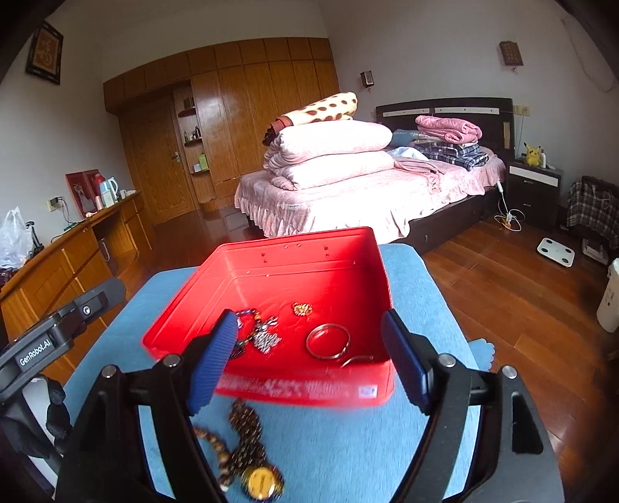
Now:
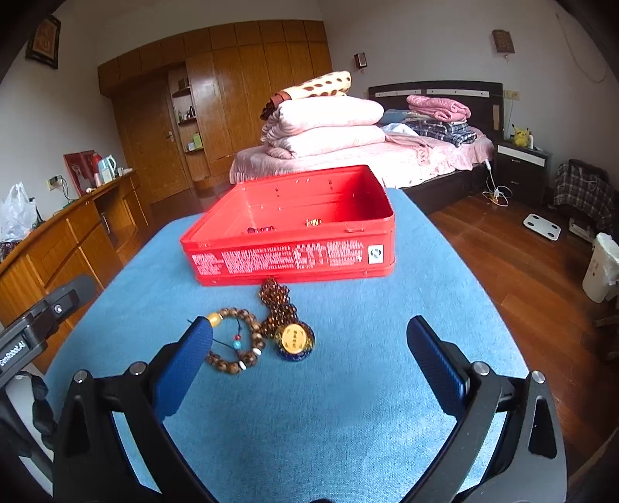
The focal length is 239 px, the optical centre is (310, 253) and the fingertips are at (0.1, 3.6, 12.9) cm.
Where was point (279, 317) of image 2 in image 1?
[248, 456]
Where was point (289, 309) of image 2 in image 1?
[259, 449]
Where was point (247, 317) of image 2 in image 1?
[215, 445]
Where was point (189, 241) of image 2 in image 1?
[152, 341]
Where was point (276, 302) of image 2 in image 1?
[245, 437]
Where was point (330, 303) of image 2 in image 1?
[307, 441]
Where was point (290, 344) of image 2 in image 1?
[256, 490]
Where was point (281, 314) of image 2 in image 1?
[249, 453]
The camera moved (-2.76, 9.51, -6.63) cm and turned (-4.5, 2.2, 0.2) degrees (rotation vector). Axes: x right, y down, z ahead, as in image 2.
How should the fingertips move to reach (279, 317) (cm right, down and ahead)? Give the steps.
In image 1: (248, 456)
Lens distortion: too large to triangulate
Estimated depth ≈ 21.1 cm
Right of the camera ≈ -2.8 cm
Down from the camera ≈ 5.9 cm
From the fingertips = (right, down, depth) - fingertips = (-2.8, 5.9, 21.1) - (0.1, 3.6, 12.9) = (-2.9, 2.3, 8.2) cm
Would the fingertips close on that exact spot? no
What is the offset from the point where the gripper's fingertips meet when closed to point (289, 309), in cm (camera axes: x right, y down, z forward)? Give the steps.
In image 1: (259, 449)
Lens distortion: too large to triangulate
Estimated depth ≈ 21.1 cm
Right of the camera = (x - centre x) · depth / focal length = (289 - 310) · 21.1 / 239 = -1.9 cm
Down from the camera = (y - centre y) · depth / focal length = (309 - 253) · 21.1 / 239 = 4.9 cm
From the fingertips = (right, down, depth) - fingertips = (-1.9, 4.9, 21.1) - (0.1, 3.6, 12.9) = (-2.0, 1.3, 8.2) cm
Would the fingertips close on that exact spot? no
